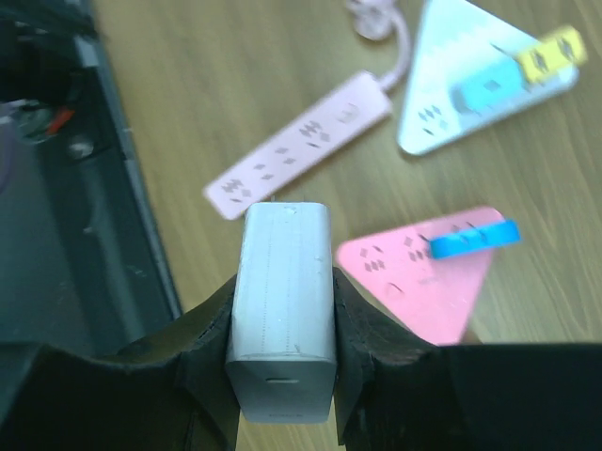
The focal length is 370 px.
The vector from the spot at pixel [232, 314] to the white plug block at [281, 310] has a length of 1.5 centimetres.
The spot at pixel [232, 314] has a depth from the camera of 10.6 centimetres.
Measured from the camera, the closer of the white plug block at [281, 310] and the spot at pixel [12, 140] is the white plug block at [281, 310].
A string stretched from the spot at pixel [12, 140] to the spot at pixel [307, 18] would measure 42.9 centimetres.
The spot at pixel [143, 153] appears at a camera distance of 44.8 centimetres.
